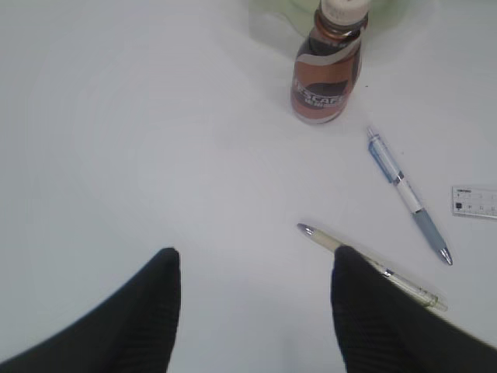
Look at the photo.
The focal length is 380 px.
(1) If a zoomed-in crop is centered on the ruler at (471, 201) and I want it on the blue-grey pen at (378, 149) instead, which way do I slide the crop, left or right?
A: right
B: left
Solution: B
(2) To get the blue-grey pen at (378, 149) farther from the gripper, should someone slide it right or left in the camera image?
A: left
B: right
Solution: B
